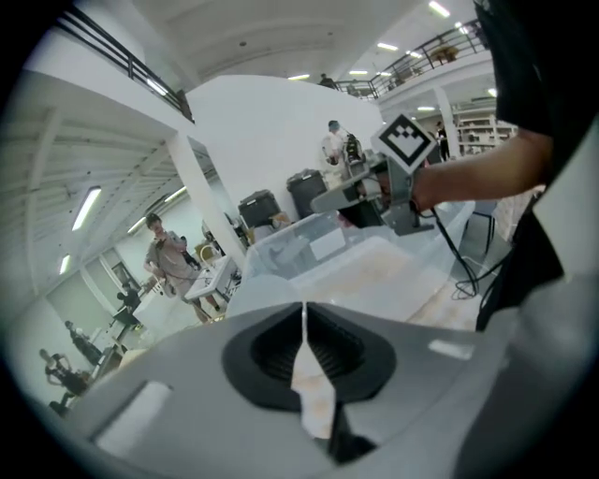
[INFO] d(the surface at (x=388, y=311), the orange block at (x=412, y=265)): Not in the image
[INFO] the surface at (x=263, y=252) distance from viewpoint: 55.5 cm
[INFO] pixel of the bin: (x=374, y=258)
